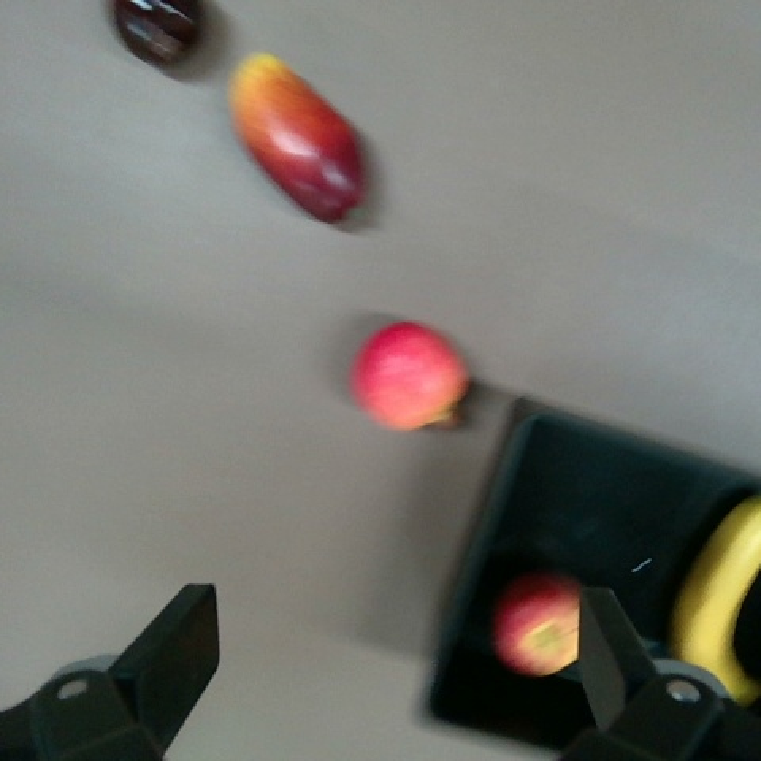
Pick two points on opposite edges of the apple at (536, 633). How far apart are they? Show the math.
Physical span ≈ 7.8 cm
Edges: (536, 573), (536, 676)
Span in pixels = 676 - 573 = 103 px
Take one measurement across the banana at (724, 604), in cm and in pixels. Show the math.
Physical span ≈ 13.9 cm
Edges: (715, 675), (737, 504)
Span in pixels = √((737 - 715)² + (675 - 504)²) = 172 px
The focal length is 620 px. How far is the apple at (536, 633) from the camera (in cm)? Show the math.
Distance from the camera = focal length × physical span / span in pixels = 620 × 7.8 / 103 = 47.0 cm
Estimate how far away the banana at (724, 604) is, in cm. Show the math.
Distance from the camera = focal length × physical span / span in pixels = 620 × 13.9 / 172 = 50.1 cm
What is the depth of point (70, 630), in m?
0.531
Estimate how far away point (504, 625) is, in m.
0.468
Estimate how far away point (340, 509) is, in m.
0.510
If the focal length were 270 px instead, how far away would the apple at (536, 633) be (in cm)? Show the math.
Distance from the camera = focal length × physical span / span in pixels = 270 × 7.8 / 103 = 20.4 cm
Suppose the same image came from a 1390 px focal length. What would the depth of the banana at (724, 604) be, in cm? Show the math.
Distance from the camera = focal length × physical span / span in pixels = 1390 × 13.9 / 172 = 112.3 cm
